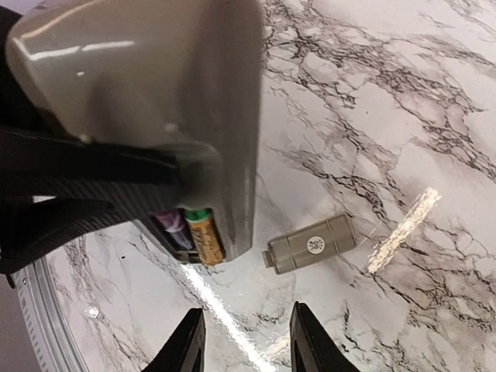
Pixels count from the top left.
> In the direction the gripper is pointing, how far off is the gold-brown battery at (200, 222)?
0.8 cm.
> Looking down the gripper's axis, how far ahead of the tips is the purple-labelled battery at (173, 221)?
1.0 cm.
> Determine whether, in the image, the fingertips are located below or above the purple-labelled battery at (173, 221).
Below.
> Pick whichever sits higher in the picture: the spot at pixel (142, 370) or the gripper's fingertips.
The gripper's fingertips.
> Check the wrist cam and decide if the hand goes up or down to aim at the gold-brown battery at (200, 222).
Up.
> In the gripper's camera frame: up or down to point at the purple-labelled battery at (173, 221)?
Up.
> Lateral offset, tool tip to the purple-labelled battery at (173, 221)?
Left by 2.5 cm.
